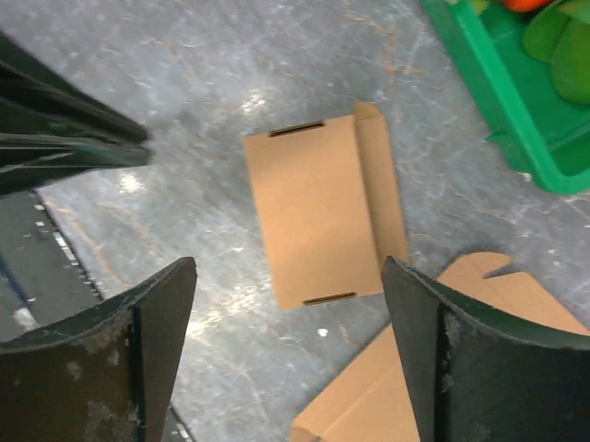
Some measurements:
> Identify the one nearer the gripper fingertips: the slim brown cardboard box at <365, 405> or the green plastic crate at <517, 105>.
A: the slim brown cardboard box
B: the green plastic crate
B
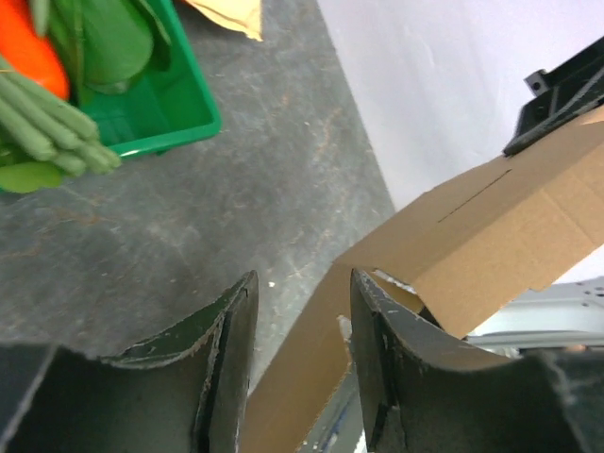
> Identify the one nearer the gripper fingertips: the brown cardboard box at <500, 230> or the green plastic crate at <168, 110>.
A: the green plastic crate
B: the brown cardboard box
B
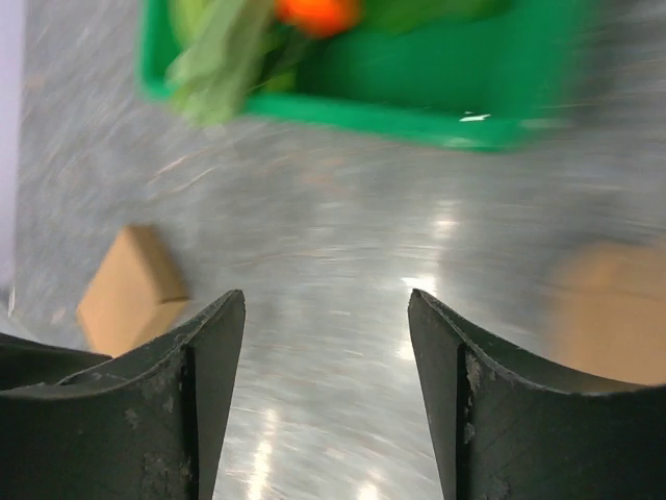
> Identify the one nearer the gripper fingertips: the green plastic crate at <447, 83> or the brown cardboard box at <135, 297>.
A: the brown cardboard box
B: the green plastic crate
B
